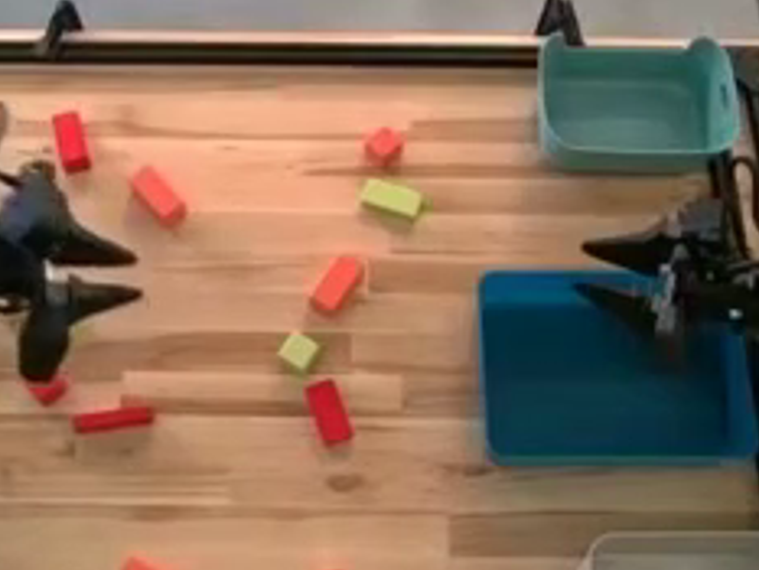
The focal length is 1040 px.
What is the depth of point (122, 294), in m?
0.859
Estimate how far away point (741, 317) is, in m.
0.872
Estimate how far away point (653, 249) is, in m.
0.934
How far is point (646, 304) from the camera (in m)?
0.868
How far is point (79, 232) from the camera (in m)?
0.868
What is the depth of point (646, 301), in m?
0.862
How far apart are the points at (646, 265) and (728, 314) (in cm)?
9.4
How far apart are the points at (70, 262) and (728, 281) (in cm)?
55.2
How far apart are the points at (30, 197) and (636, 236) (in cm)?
53.1
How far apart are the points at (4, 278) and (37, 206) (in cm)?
7.2
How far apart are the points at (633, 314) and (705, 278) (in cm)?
7.9
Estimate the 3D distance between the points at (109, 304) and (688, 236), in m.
0.478
